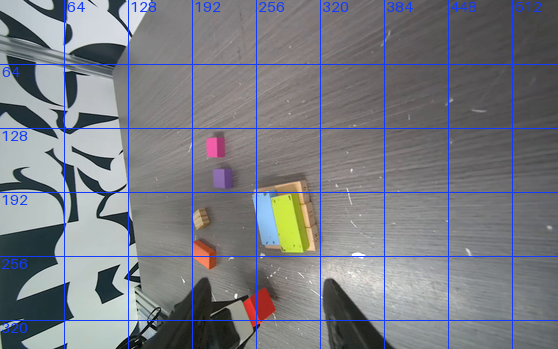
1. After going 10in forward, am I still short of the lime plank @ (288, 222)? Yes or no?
no
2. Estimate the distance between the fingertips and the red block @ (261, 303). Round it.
About 8in.
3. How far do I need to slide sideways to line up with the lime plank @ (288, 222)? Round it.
Approximately 1in right.
